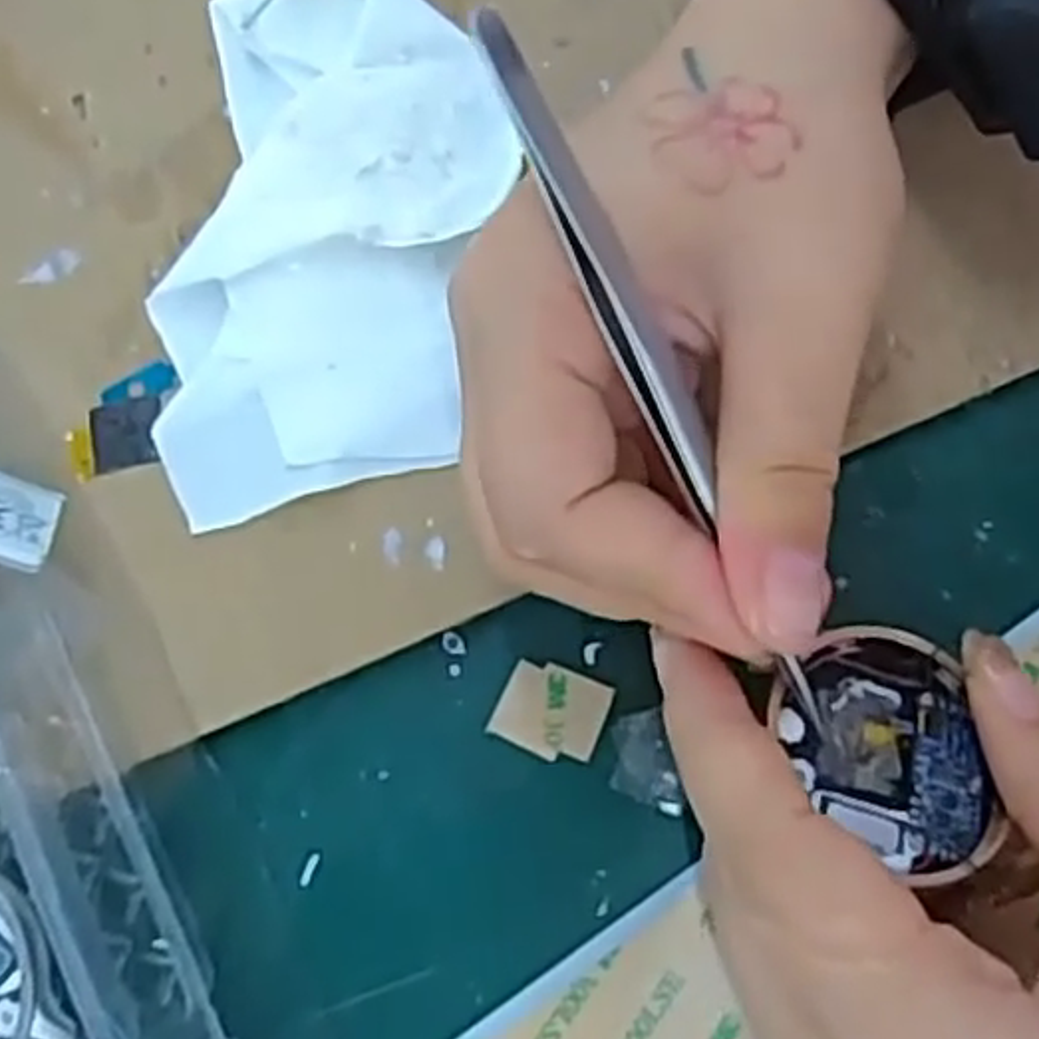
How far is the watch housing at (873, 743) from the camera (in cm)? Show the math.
Opposite edges: (845, 629), (925, 892)
Real span across the view ≈ 4.7 cm
Span in pixels = √((925 − 845)² + (892 − 629)²) = 275 px
Focal length ≈ 1250 px
Depth = focal length × real span ÷ span in pixels = 1250 × 4.7 ÷ 275 = 21.4 cm
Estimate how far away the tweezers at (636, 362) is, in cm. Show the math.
Opposite edges: (484, 9), (824, 734)
Real span across the view ≈ 12.9 cm
Span in pixels = √((824 − 484)² + (734 − 9)²) = 801 px
Depth = focal length × real span ÷ span in pixels = 1250 × 12.9 ÷ 801 = 20.1 cm
